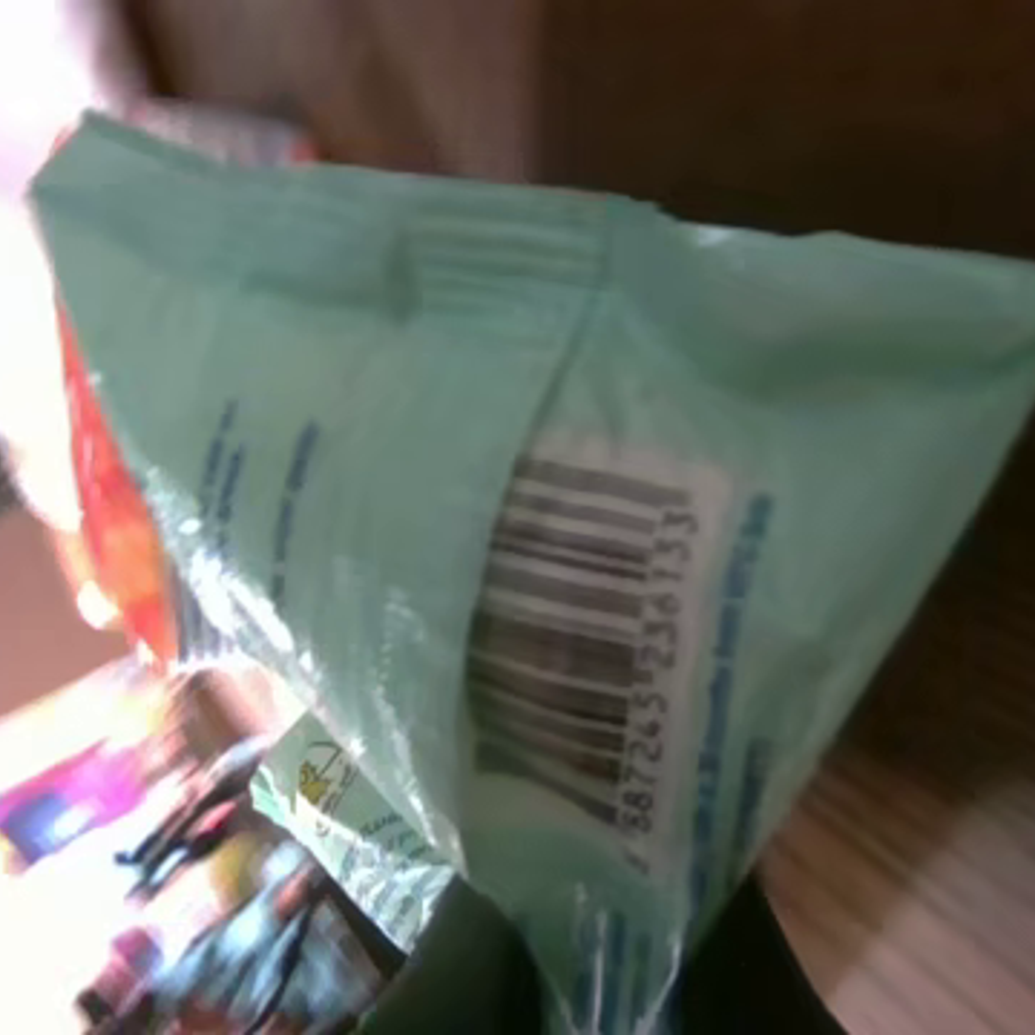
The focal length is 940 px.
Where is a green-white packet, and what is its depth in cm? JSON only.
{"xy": [564, 447], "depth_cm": 6.7}
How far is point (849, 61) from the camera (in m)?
0.06
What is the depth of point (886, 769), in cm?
8.2
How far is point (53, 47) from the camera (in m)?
0.15
